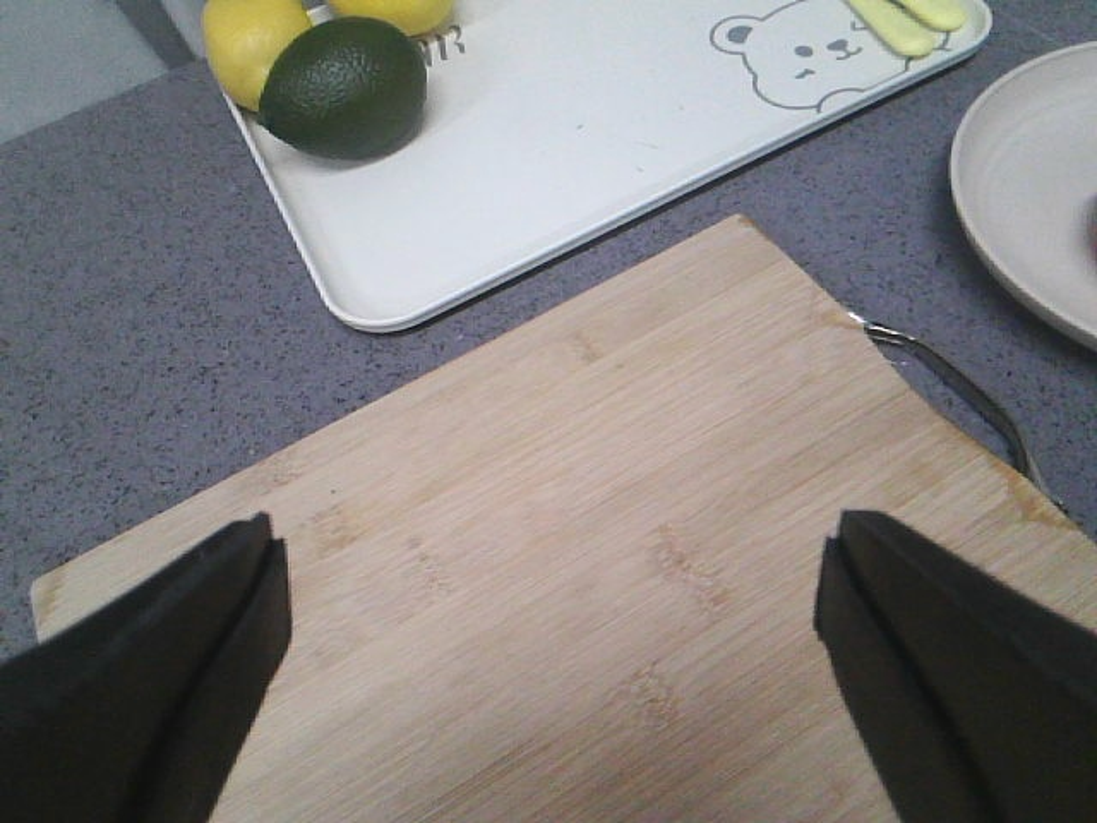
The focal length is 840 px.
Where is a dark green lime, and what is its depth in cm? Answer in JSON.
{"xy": [345, 93], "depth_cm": 41.5}
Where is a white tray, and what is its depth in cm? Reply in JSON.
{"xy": [576, 112], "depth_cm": 45.9}
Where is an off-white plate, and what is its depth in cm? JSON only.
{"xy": [1022, 170], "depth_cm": 38.8}
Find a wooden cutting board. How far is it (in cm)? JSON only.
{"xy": [557, 544], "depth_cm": 30.3}
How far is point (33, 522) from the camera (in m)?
0.355
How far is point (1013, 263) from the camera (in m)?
0.358
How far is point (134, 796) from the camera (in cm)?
7.7
